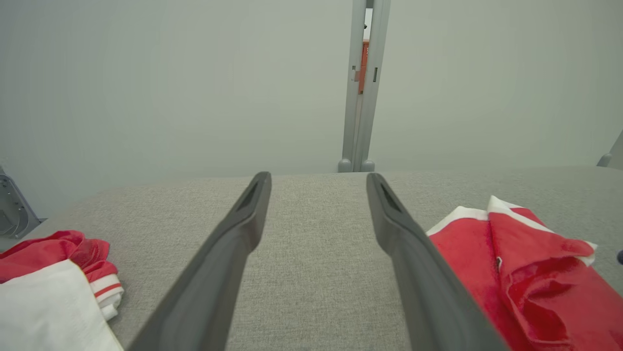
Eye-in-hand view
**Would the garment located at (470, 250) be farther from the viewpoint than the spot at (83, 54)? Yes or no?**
no

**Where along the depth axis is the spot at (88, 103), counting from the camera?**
57.5 cm

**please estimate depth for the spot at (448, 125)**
67.3 cm

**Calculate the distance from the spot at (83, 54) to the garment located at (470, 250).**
80.5 cm

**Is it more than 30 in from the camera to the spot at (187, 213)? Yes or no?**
no

